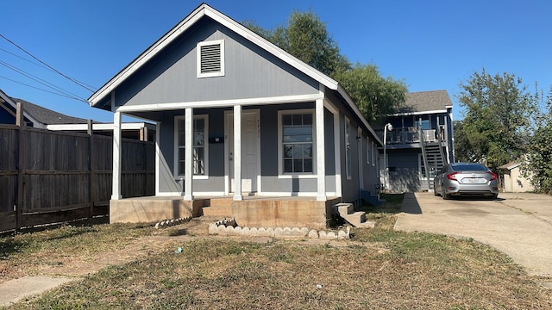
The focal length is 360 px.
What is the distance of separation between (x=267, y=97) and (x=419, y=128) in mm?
17195

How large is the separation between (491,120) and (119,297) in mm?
26479

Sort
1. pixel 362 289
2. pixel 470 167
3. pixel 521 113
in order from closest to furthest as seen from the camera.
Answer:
pixel 362 289 → pixel 470 167 → pixel 521 113

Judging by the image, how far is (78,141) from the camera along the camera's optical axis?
9.13 meters

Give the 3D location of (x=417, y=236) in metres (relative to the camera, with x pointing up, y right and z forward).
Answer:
(-1.44, 2.50, 6.37)

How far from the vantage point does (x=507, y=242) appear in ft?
19.2

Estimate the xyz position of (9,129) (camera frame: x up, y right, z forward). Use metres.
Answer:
(0.52, -5.42, 7.35)

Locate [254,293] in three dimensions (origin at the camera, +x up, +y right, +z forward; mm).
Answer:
(-1371, -218, 3576)

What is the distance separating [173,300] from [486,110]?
87.3 feet

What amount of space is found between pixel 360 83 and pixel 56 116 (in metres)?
17.6

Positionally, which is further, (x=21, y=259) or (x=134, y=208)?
(x=134, y=208)

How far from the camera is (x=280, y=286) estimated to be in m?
3.77

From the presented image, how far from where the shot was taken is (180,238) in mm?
6582

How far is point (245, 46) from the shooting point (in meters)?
8.45

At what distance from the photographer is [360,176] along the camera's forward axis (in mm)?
13234

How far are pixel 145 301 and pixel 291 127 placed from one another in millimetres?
6797

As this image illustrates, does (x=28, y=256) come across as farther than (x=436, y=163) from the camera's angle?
No

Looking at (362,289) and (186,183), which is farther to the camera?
(186,183)

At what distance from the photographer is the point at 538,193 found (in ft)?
55.5

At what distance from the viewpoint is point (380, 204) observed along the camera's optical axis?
1320 cm

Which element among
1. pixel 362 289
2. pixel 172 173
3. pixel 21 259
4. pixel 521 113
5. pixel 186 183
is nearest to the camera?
pixel 362 289

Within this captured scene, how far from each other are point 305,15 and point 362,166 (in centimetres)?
1353

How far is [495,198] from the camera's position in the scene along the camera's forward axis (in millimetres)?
13227
